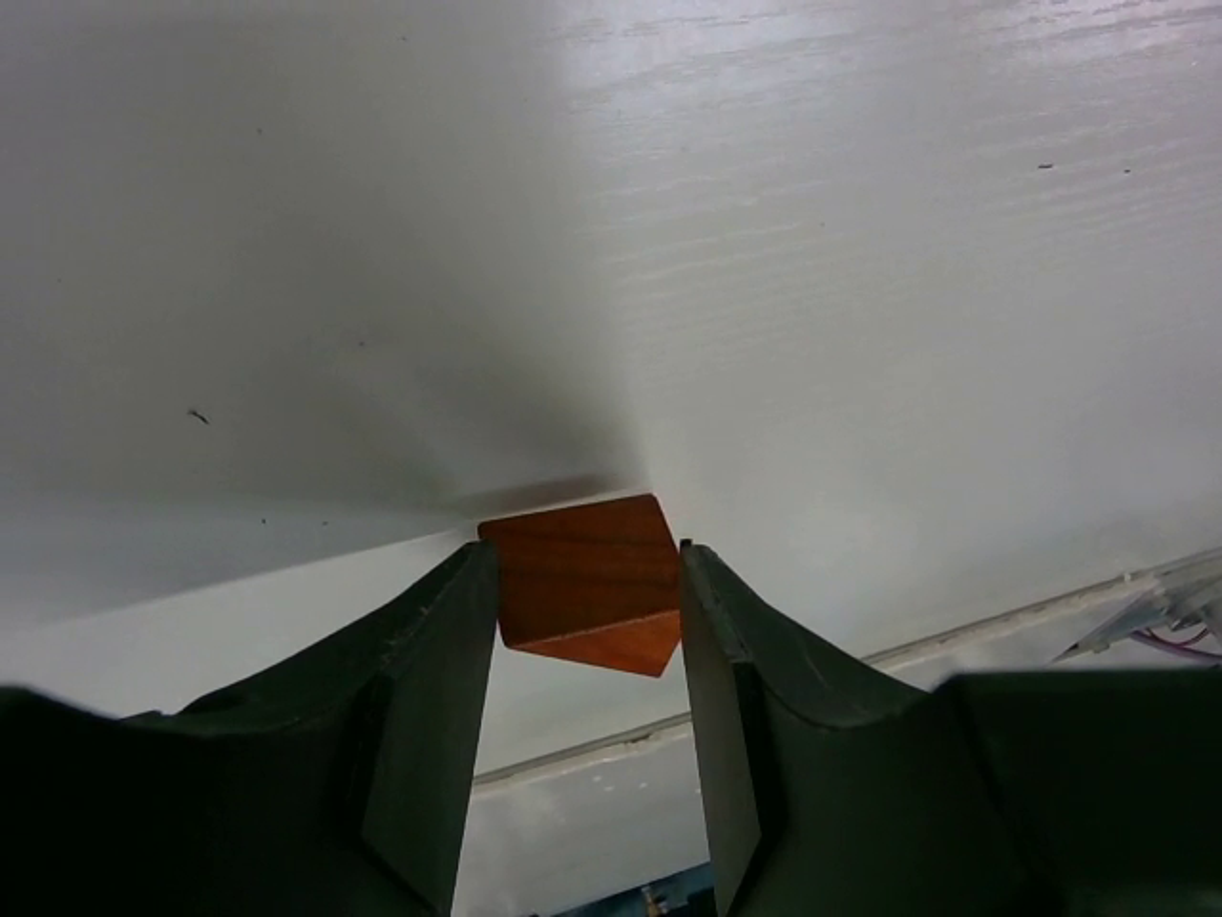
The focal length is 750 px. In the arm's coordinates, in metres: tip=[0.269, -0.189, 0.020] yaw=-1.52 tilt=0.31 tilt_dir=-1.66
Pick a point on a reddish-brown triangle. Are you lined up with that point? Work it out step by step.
Reddish-brown triangle: pixel (587, 572)
Where the gripper would land: (562, 488)
Error right in the picture ≈ 0.000 m
Error up in the picture ≈ -0.006 m
Picture right, in the arm's axes = (cos(yaw), sin(yaw)) = (cos(-1.52), sin(-1.52)) = (0.051, -0.999)
Picture up, in the arm's axes = (-sin(yaw), cos(yaw)) = (0.999, 0.051)
Move = error right × picture right + error up × picture up = 0.000 × (0.051, -0.999) + (-0.006) × (0.999, 0.051) = (-0.006, 0.000) m
Target = tip + move = (0.269, -0.189) + (-0.006, 0.000) = (0.263, -0.189) m
Length of the move = √((-0.006)² + 0.000²) = 0.006 m
Lined up (within 0.02 m)? 0.006 < 0.02, so yes
